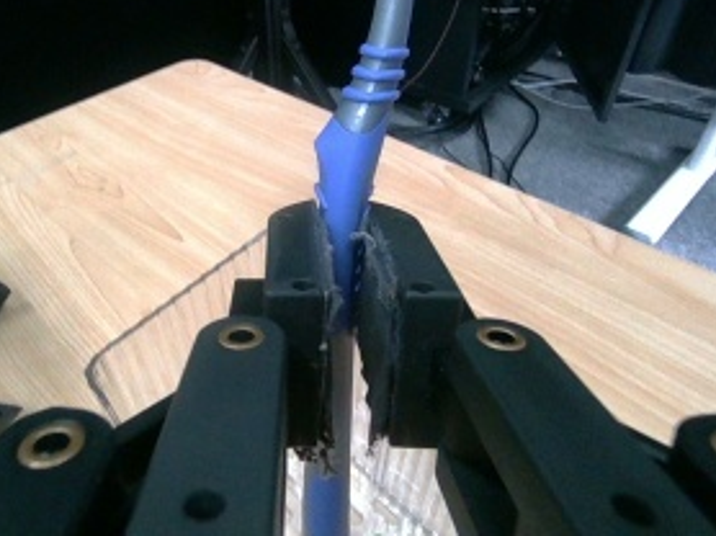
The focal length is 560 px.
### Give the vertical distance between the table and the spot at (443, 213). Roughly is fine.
0 cm.

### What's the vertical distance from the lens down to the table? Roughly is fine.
24 cm.

